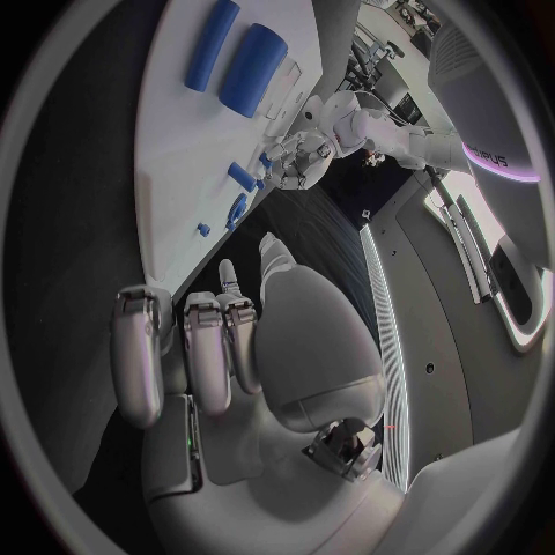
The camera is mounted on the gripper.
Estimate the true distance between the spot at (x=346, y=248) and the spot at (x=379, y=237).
roughly 0.85 m
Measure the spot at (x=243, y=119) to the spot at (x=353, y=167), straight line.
Around 3.04 m, point to point.
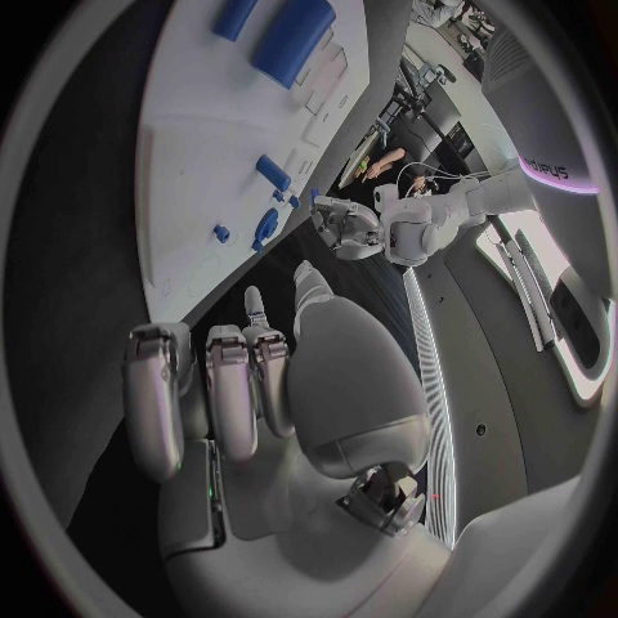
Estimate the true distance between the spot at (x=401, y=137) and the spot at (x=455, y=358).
roughly 1.78 m
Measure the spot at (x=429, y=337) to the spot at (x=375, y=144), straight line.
Around 1.85 m, point to point.
